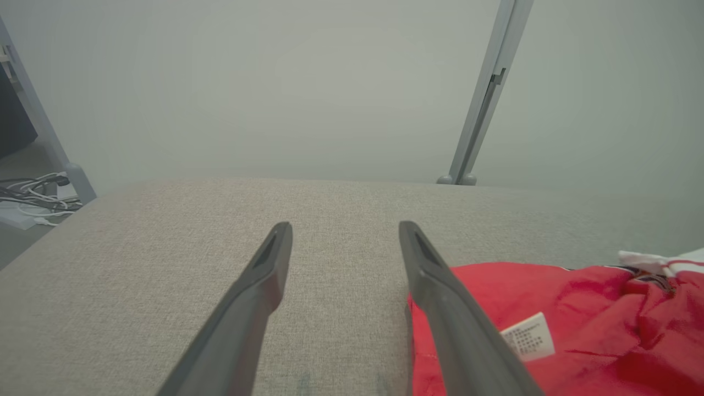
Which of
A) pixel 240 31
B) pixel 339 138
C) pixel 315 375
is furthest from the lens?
pixel 339 138

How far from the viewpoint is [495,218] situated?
33.5cm

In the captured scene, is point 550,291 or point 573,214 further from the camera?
point 573,214

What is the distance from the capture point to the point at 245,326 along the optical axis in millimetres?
65

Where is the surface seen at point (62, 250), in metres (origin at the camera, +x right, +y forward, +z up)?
(-0.294, 0.259, -0.040)

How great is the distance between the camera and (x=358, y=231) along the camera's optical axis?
0.294m

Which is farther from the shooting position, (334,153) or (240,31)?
(334,153)

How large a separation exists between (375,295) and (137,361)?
0.173m

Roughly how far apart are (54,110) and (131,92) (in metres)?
0.203

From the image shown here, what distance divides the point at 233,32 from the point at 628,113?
0.942 metres

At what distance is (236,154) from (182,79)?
0.191 meters

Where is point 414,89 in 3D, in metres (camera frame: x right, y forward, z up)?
(0.138, 0.598, 0.270)

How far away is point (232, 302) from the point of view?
0.226 feet

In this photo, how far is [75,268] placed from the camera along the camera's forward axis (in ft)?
0.780

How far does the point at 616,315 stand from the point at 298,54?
0.615m

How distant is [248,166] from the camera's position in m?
0.686

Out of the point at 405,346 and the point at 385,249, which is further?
the point at 385,249

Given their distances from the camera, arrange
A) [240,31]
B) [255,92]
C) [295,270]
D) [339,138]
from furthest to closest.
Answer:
[339,138] → [255,92] → [240,31] → [295,270]

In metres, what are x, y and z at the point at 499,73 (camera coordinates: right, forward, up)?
(0.327, 0.594, 0.308)

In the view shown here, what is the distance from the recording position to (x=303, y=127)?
25.03 inches

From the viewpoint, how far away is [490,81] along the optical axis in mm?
604

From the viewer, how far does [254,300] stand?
71 mm

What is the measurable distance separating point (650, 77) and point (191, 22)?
3.349 feet
